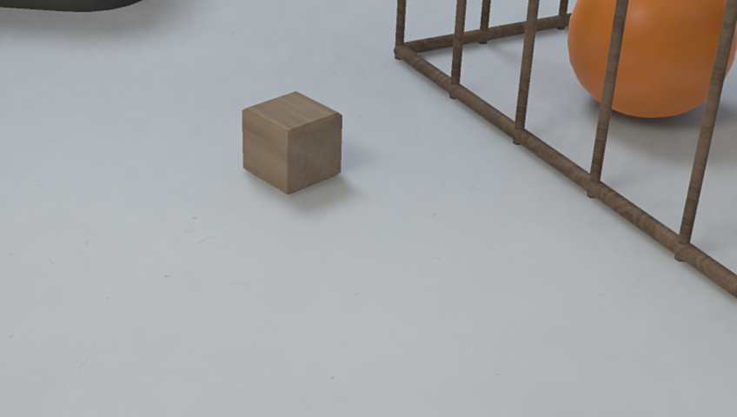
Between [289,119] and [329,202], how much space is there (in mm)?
33

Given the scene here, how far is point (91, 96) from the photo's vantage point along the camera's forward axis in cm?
48.4

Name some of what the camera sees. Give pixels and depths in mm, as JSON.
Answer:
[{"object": "cube", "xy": [292, 142], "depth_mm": 407}]

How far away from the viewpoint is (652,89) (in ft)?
1.493

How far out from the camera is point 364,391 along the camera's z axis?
32.3 centimetres

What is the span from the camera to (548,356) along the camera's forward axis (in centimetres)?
34.0

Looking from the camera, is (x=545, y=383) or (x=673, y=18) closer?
(x=545, y=383)

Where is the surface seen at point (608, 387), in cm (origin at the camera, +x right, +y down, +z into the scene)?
(6.9, 5.2, 32.8)

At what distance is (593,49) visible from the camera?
1.511 ft

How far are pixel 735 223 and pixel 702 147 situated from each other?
0.058 metres

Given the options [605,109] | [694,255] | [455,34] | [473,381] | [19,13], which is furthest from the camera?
[19,13]

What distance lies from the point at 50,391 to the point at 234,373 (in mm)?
51

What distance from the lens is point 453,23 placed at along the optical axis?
1.884 feet

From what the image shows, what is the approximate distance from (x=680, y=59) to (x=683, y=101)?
0.021 m

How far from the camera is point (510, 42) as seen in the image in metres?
0.556

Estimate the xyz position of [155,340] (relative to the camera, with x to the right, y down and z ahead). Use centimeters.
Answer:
(-6.3, 3.9, 33.9)

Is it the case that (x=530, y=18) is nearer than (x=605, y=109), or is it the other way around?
(x=605, y=109)

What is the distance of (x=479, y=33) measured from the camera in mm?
547
